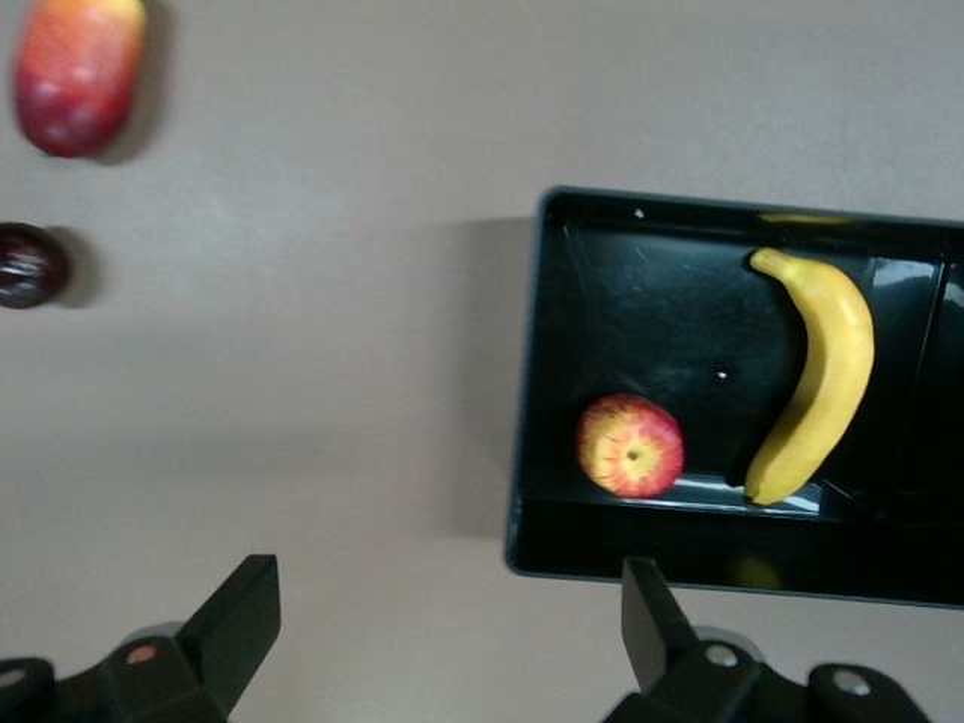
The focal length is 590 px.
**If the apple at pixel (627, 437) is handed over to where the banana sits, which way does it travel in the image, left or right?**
right

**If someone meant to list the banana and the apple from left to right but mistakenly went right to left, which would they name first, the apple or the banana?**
the banana

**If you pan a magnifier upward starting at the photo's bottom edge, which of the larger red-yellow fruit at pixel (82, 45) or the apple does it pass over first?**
the apple

